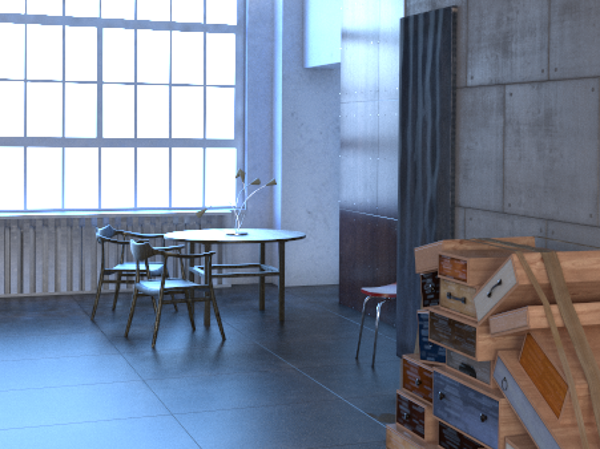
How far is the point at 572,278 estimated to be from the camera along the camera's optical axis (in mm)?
4464

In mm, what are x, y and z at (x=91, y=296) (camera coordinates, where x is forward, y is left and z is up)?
(12995, 2158, -753)

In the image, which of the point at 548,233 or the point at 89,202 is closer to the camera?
the point at 548,233

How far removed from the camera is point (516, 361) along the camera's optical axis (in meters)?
4.64

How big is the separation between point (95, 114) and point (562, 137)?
28.3ft

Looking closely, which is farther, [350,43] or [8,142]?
[8,142]

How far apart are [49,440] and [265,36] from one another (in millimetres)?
7658

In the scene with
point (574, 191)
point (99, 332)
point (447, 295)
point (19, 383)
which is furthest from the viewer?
point (99, 332)

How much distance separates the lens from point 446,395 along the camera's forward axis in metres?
5.19

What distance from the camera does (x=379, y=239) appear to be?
11115 millimetres

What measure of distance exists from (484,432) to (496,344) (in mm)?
362

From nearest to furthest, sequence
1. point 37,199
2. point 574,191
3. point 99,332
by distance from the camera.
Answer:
point 574,191
point 99,332
point 37,199

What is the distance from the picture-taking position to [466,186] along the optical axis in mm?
6731

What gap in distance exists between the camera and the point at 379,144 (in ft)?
36.3

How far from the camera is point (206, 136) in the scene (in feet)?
45.4

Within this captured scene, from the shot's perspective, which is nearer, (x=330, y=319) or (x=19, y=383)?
(x=19, y=383)

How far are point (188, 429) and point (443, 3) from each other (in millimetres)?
2944

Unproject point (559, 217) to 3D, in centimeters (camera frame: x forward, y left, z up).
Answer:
(567, -126, 3)

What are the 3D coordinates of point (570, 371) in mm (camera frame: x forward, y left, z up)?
(4252, -984, -542)

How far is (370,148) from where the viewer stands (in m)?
11.3

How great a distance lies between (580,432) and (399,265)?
353 centimetres

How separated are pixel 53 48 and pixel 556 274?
32.2ft

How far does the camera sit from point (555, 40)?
18.6 ft
